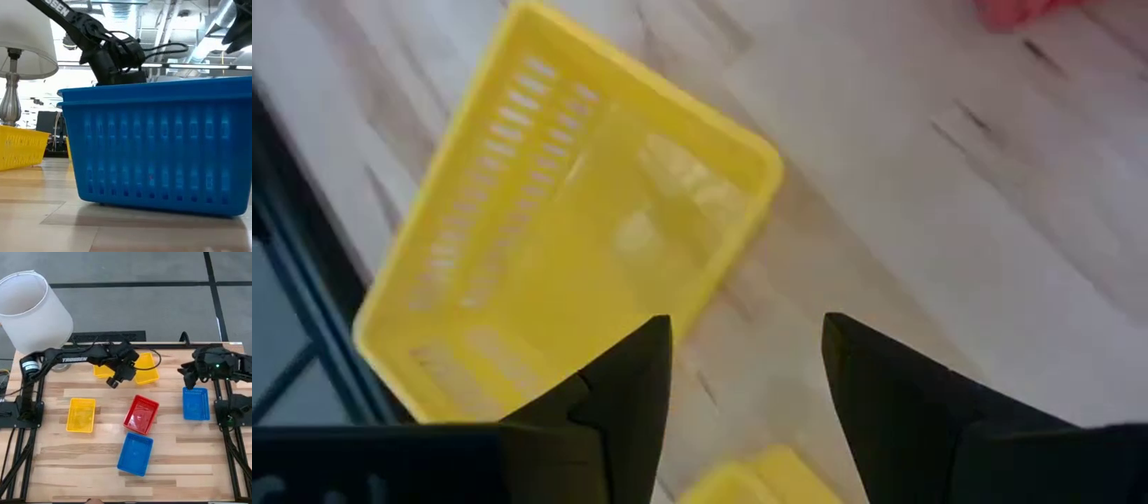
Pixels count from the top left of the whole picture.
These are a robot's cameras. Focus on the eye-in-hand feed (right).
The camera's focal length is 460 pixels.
> Is the yellow basket at (562,282) positioned to the left or right of the gripper in this frame?
(A) left
(B) right
A
> In gripper-forward terms, how far away is the yellow basket at (562,282) from the tips?
(A) 18.4 cm
(B) 9.5 cm
B
